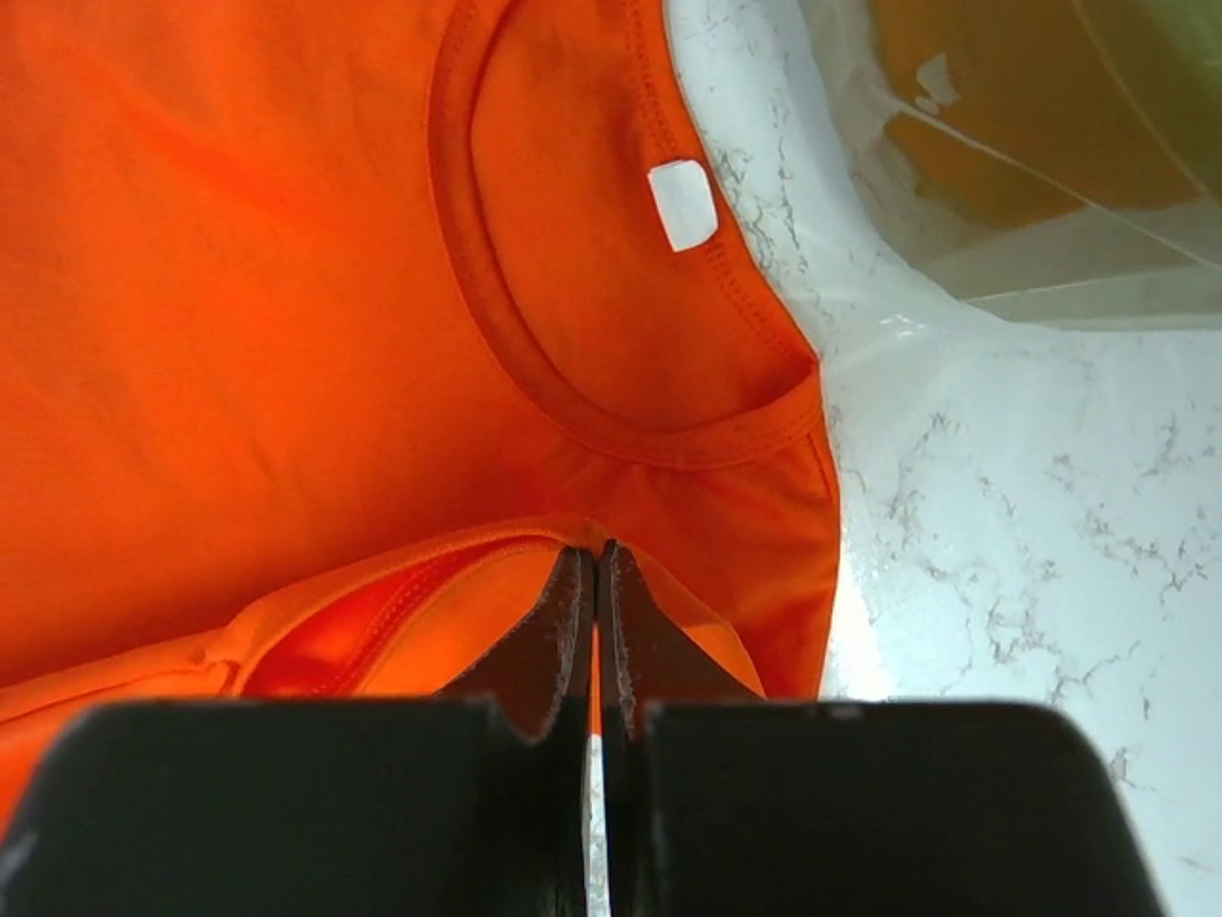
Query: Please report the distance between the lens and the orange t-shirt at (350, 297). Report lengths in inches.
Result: 9.9 in, roughly.
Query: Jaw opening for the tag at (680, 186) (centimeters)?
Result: 1.7 cm or so.
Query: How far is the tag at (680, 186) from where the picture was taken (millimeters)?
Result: The depth is 227 mm.
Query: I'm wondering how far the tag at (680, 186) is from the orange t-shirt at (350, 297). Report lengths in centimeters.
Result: ~11.5 cm
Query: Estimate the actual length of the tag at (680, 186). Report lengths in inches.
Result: Maybe 1.0 in.
